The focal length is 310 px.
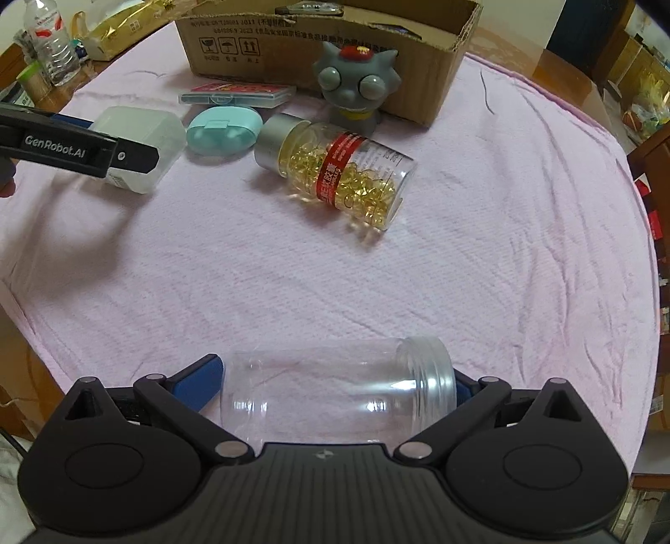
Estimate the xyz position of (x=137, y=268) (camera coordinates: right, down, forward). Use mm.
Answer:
(-121, -12, 177)

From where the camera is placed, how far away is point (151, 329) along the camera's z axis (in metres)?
0.164

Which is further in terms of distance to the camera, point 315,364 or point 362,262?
point 362,262

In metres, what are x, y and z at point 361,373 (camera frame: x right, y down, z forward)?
(0.017, 0.038, 0.135)

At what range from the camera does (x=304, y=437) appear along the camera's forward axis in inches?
5.05

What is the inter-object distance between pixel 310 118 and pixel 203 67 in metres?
0.140

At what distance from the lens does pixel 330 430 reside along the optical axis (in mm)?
129

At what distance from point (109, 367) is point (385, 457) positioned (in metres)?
0.176

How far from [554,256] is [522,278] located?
0.125 ft

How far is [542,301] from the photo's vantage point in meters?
0.167

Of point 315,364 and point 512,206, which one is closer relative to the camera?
point 315,364

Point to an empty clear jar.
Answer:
(339,393)

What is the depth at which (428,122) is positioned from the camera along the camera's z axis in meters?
0.209

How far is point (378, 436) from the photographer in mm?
124

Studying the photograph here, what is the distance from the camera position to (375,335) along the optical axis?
0.540 ft

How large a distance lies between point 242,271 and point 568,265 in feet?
0.735

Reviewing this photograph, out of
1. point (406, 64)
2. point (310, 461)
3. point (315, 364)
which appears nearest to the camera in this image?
point (310, 461)

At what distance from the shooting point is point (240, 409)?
0.134m
